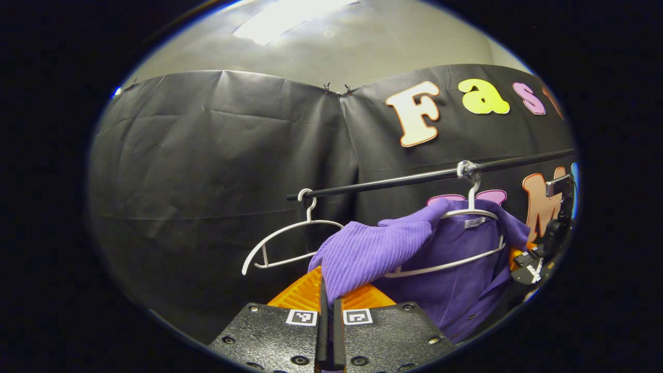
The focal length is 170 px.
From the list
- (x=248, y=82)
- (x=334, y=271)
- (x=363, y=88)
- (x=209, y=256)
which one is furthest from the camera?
(x=363, y=88)

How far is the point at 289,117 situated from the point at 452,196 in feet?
2.31

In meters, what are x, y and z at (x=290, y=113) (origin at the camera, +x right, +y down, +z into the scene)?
(-0.172, -0.359, 0.604)

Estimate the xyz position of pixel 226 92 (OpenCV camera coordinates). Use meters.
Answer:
(-0.395, -0.415, 0.420)

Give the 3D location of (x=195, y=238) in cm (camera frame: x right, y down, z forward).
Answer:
(-36.7, 14.7, 31.4)

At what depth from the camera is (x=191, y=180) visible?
33.4 cm

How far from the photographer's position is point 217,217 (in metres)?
0.37

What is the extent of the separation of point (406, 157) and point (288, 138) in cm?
47.4

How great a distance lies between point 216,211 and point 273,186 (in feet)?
0.66

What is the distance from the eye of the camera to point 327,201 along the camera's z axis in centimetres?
63.2

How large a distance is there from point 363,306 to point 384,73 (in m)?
1.14

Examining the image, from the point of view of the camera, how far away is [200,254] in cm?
31.4

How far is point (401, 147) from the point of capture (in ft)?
2.07

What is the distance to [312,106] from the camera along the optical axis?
27.32 inches

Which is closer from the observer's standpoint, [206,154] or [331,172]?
[206,154]

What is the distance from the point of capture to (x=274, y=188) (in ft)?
1.66

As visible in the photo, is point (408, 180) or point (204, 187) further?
point (204, 187)

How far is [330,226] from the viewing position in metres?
0.62

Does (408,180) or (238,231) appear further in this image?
(238,231)

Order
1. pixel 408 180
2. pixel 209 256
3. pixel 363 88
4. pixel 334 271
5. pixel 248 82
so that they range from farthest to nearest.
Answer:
1. pixel 363 88
2. pixel 248 82
3. pixel 209 256
4. pixel 408 180
5. pixel 334 271

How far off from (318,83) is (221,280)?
1108 mm

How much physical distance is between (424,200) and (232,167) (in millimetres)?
672

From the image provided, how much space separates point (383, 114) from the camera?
2.242 ft
